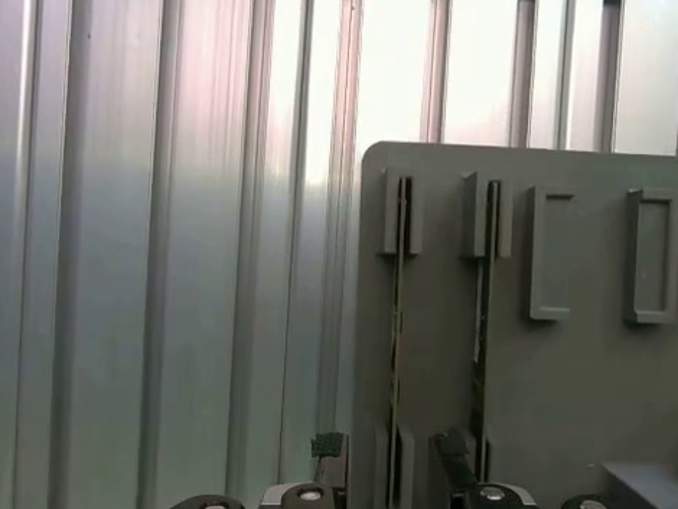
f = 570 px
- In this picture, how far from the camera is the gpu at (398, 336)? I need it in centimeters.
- 24.2 centimeters.
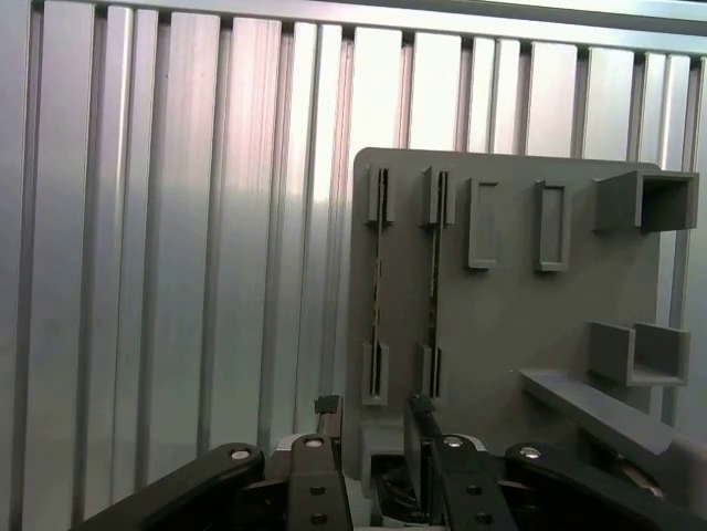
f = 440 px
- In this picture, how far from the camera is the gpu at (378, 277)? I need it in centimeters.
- 27.4 centimeters.
